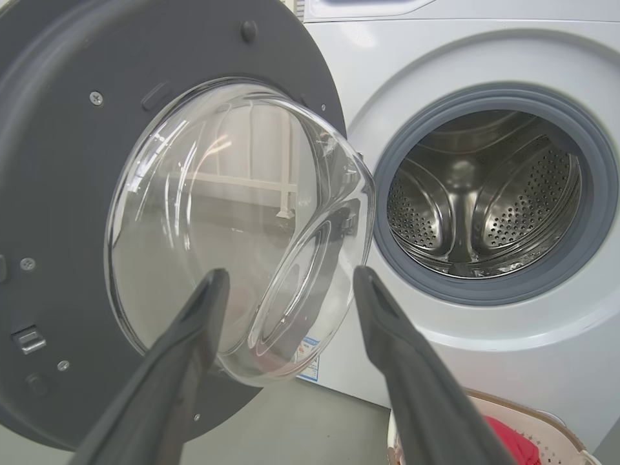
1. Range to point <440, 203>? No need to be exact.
roughly 31 inches
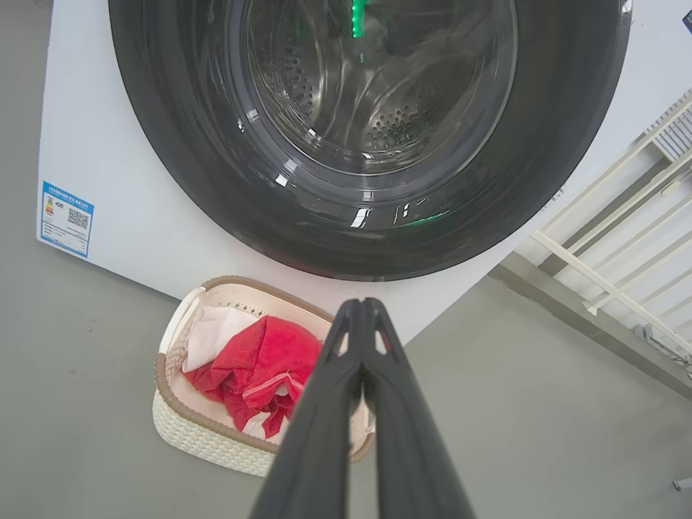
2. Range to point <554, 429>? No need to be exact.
roughly 37 inches
